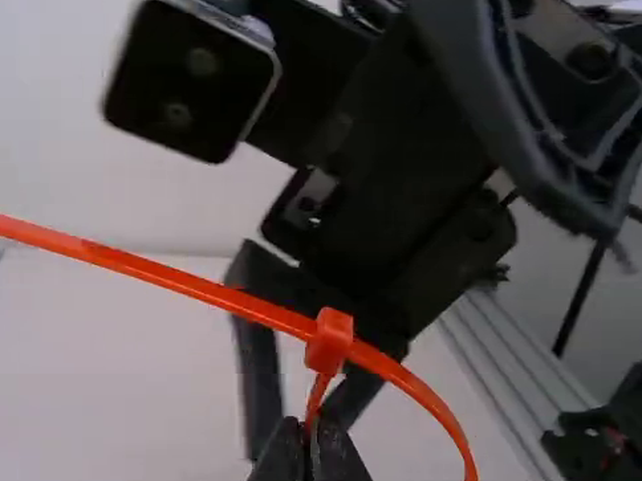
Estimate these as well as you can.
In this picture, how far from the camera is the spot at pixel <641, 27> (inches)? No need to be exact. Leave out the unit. 9
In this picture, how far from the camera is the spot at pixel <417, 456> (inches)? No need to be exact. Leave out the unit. 22
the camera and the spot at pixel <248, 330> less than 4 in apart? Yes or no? no
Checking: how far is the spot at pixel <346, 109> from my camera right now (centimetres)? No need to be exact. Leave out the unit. 15
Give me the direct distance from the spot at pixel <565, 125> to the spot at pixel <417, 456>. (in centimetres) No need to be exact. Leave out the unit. 51
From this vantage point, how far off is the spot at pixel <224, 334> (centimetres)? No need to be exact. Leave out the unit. 71
